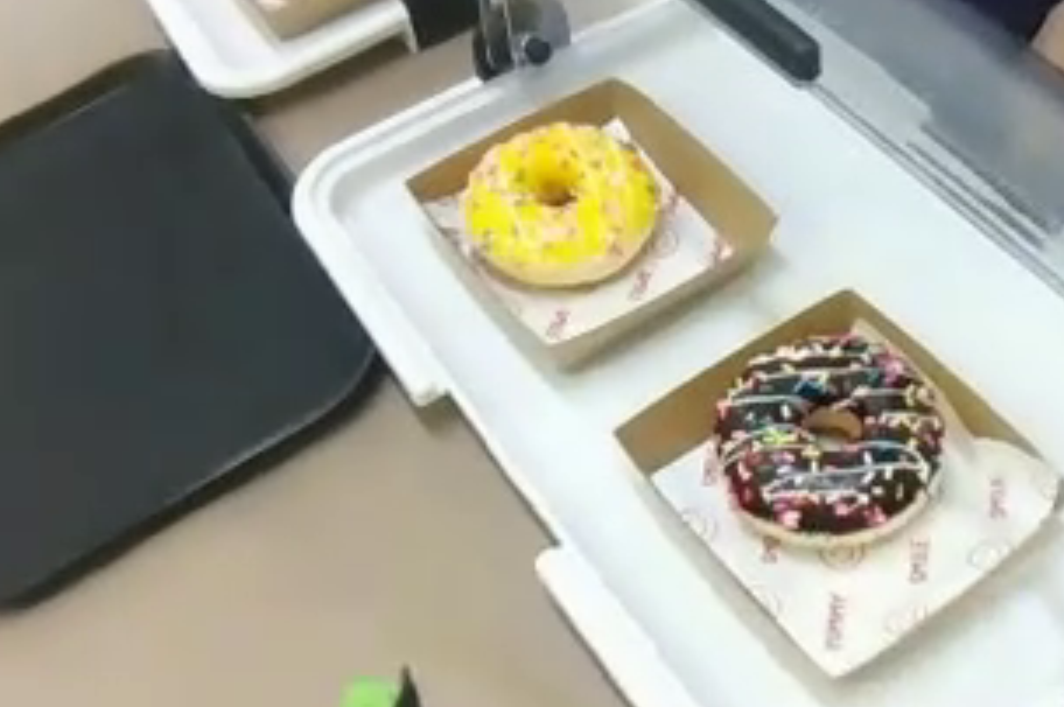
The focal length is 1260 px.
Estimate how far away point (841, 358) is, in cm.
52.1
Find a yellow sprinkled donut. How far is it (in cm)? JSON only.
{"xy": [558, 204], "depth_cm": 62.1}
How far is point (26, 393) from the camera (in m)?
0.58
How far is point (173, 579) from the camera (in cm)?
51.1
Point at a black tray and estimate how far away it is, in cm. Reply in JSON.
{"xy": [99, 327], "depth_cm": 60.7}
